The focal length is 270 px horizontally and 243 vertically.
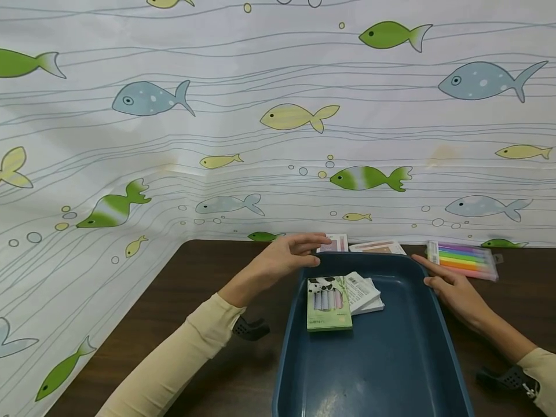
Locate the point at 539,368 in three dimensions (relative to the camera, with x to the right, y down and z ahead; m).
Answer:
(0.359, 0.245, 0.327)

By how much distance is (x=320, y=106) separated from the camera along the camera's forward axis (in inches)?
19.43

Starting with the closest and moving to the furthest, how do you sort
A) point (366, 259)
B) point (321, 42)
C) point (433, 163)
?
1. point (321, 42)
2. point (433, 163)
3. point (366, 259)

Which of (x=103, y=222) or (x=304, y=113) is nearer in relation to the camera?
(x=304, y=113)

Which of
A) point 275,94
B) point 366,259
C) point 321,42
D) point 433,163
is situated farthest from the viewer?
point 366,259

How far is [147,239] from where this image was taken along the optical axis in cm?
67.9

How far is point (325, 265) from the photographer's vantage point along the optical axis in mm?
599

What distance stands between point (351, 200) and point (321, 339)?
0.332 metres

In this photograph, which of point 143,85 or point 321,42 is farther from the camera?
point 143,85

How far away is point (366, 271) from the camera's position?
0.569 m

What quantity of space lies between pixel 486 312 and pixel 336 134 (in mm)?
435

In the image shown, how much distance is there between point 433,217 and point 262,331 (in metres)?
0.473

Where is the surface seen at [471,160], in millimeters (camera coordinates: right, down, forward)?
(391, -108, 499)

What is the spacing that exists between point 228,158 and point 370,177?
306 mm

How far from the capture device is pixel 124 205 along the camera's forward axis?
0.610 metres

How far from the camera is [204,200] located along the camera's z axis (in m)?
0.664

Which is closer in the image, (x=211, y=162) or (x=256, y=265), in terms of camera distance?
(x=256, y=265)

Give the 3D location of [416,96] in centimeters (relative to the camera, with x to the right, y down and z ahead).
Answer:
(24.6, -22.1, 45.0)

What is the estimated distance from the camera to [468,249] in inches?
23.87

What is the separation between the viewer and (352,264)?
590mm

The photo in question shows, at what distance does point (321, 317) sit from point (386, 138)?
1.296 ft

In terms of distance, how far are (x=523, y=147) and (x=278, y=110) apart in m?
0.469

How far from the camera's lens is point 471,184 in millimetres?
530
